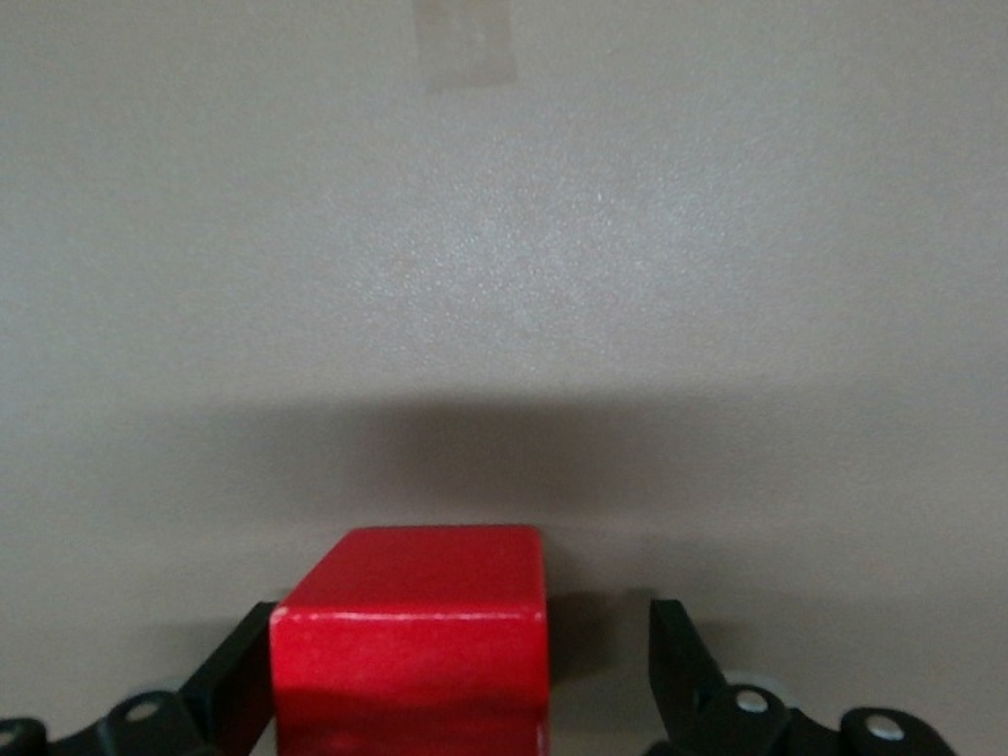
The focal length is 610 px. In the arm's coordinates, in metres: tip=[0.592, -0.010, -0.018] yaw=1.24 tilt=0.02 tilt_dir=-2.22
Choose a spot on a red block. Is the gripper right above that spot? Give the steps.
Red block: pixel (418, 640)
Where the gripper would land: (470, 615)
Offset right in the picture ≈ -0.004 m
Offset up in the picture ≈ 0.021 m (as if seen from straight overhead; perspective puts the point's pixel below the landing spot)
Picture right, in the arm's axes = (cos(yaw), sin(yaw)) = (cos(1.24), sin(1.24)) = (0.325, 0.946)
Picture up, in the arm's axes = (-sin(yaw), cos(yaw)) = (-0.946, 0.325)
Move = offset right * picture right + offset up * picture up = -0.004 * (0.325, 0.946) + 0.021 * (-0.946, 0.325) = (-0.021, 0.003) m
New position = tip + move = (0.592, -0.010) + (-0.021, 0.003) = (0.571, -0.007) m
Distance to move = sqrt((-0.021)^2 + 0.003^2) = 0.021 m
Lined up (within 0.02 m)? 0.021 >= 0.02, so no
